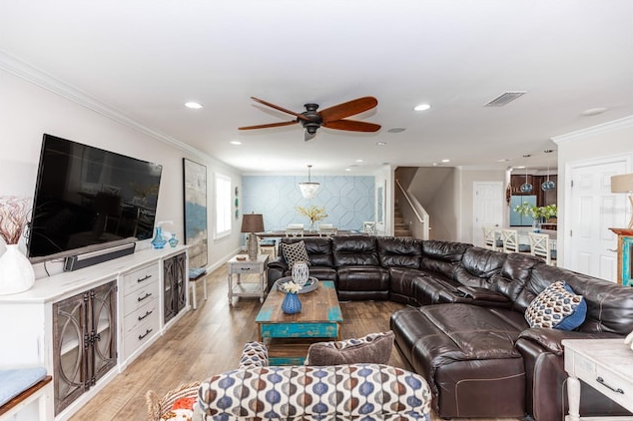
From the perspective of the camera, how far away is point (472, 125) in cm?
394

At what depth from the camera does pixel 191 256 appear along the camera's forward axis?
5.38 metres

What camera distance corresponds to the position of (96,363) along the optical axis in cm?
240

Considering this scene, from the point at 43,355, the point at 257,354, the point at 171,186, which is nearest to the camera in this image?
the point at 257,354

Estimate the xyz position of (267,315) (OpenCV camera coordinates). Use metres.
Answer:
(-0.47, 1.01, 2.81)

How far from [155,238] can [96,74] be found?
2165mm

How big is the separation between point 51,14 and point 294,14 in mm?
1351

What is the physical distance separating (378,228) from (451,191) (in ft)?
8.11

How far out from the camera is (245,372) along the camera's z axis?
1094 mm

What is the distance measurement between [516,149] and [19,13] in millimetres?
6865

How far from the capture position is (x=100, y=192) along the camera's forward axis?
2764 millimetres

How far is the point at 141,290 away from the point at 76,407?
1064mm

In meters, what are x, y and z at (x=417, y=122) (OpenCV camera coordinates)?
(1.32, -1.15, 3.81)

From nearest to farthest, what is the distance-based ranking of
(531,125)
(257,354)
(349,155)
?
(257,354)
(531,125)
(349,155)

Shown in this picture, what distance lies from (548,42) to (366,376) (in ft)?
7.57

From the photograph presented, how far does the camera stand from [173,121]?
146 inches

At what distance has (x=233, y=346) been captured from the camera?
318cm

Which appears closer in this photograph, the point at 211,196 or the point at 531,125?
the point at 531,125

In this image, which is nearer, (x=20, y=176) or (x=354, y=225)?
(x=20, y=176)

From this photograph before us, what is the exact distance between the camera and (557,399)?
191 cm

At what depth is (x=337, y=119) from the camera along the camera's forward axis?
2.60m

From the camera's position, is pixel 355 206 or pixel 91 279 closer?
pixel 91 279

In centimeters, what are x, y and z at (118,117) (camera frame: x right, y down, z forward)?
(-226, -107, 335)
